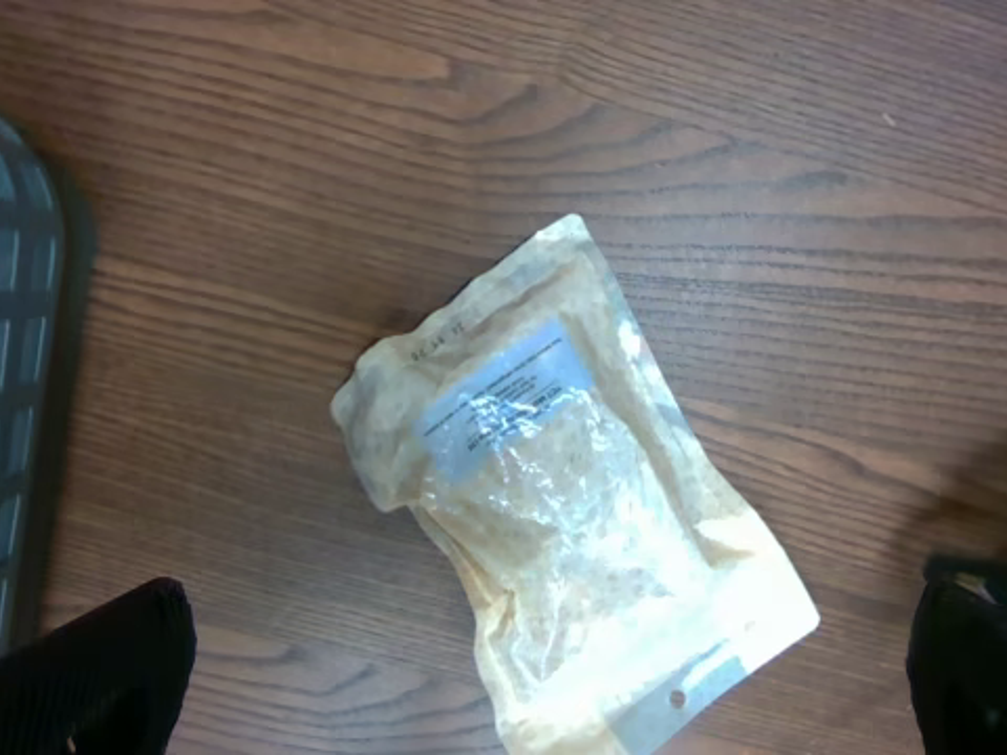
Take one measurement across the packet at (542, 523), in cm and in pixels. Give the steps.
Physical size ≈ 12.5 cm
Endpoints: (459, 574), (690, 433)
Size in pixels = sqrt((690 - 459)^2 + (574 - 433)^2) = 271 px
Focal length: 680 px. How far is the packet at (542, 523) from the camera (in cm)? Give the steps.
Depth = focal length * physical size / size in pixels = 680 * 12.5 / 271 = 31.4 cm
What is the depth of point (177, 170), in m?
0.305
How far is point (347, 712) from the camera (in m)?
0.339
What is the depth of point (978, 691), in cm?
7.4
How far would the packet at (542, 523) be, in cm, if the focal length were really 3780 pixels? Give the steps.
Depth = focal length * physical size / size in pixels = 3780 * 12.5 / 271 = 174.4 cm
